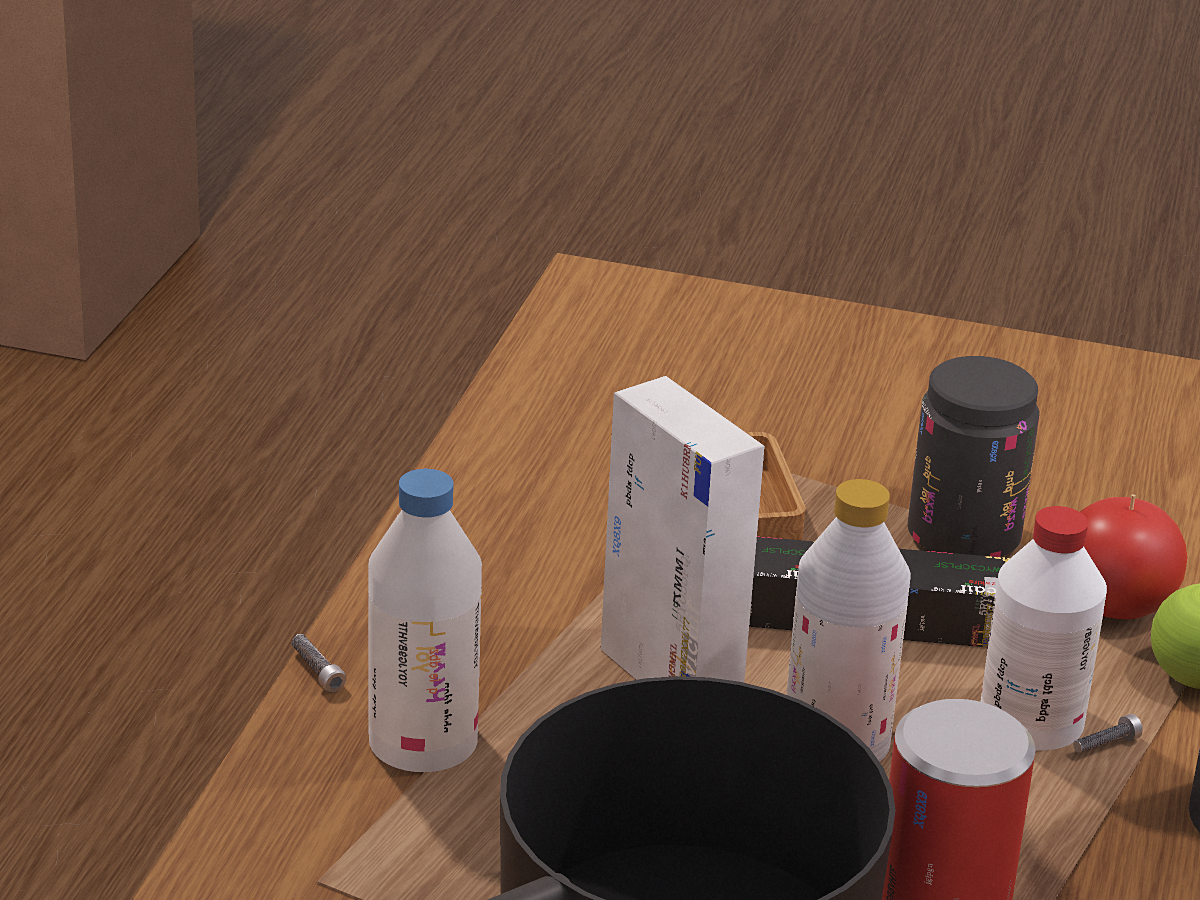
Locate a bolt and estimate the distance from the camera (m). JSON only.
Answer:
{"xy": [320, 665], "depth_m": 1.657}

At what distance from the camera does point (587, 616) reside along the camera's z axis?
1.730m

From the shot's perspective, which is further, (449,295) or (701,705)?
(449,295)

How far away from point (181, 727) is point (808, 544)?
131.6 centimetres

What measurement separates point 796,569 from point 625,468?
0.157 metres

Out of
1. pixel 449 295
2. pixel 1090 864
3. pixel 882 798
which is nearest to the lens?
pixel 882 798

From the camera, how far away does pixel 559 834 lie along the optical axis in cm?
149.7

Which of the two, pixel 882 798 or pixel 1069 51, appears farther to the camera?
pixel 1069 51

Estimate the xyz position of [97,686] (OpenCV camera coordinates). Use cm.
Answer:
(-53.7, 25.3, 295.6)

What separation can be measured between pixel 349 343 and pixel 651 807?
2154 millimetres

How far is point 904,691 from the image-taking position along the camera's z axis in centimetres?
167.6

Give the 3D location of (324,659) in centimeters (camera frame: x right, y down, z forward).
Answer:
(-16.5, 12.6, 166.1)

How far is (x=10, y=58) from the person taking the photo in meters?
3.350

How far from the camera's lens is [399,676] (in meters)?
1.557

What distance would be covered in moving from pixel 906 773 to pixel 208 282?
2434 mm

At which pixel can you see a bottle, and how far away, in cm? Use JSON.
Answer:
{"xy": [424, 632], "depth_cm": 153.8}

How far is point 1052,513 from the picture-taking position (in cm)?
159.1

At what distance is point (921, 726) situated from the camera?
4.800 feet

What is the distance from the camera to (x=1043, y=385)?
2.009 meters
